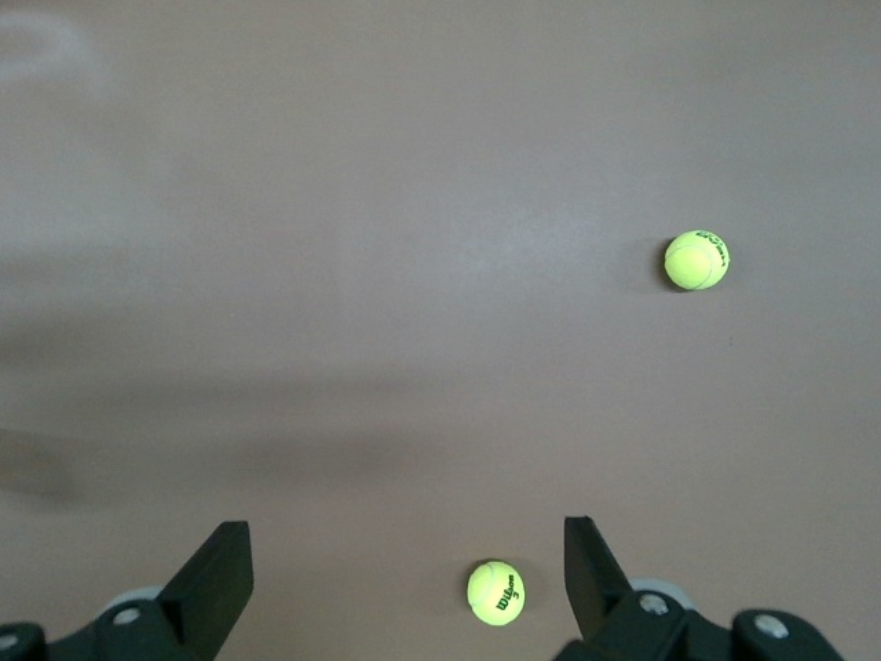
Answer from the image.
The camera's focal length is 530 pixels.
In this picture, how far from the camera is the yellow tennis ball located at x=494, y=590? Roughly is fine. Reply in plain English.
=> Around 61cm.
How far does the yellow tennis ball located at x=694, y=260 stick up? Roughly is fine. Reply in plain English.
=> Its top is 5cm up.
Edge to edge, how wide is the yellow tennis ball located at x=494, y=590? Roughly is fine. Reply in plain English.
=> 7cm, roughly.
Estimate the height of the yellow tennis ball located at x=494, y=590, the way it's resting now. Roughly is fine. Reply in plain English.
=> Its top is 6cm up.
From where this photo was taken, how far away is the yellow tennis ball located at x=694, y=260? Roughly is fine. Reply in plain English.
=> About 58cm from the camera.
